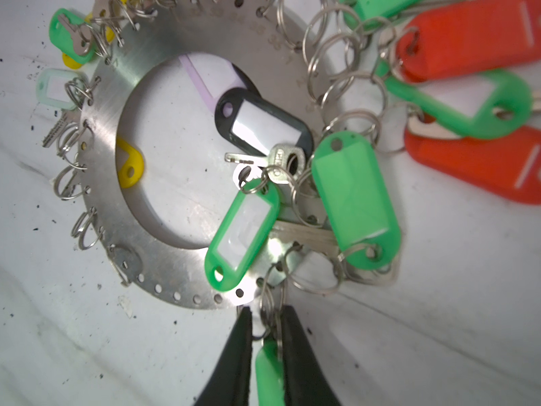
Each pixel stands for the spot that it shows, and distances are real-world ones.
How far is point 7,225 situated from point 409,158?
0.265 m

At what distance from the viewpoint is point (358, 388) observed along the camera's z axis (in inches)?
3.73

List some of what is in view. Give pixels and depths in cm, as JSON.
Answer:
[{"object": "green plastic tag", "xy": [267, 372], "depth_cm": 9.1}]

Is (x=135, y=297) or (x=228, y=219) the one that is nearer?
(x=228, y=219)

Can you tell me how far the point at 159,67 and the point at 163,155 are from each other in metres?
0.045

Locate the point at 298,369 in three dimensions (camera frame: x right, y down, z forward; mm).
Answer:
(8, 43, 65)

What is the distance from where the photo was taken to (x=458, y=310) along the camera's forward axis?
0.083 metres

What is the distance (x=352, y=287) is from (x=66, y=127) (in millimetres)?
188

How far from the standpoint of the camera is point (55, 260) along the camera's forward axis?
0.493ft

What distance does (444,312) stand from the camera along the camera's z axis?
0.277ft

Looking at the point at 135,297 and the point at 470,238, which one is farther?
the point at 135,297

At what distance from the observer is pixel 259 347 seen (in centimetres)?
10.5

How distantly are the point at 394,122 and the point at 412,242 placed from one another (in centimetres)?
4.3

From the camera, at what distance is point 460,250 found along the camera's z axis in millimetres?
82

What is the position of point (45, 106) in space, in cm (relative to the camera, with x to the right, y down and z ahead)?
(-15.5, -6.3, 14.9)

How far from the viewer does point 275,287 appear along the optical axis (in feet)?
0.336

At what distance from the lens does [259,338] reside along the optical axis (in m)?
0.105

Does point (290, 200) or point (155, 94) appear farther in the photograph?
point (155, 94)
